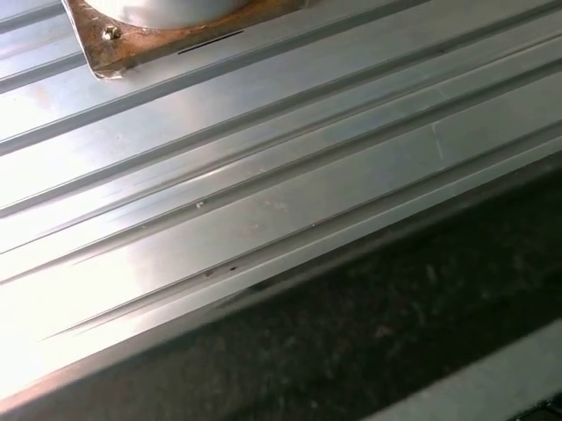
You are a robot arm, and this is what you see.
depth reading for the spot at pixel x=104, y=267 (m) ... 0.202
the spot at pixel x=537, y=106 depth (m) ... 0.226
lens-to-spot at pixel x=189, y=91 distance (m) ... 0.218
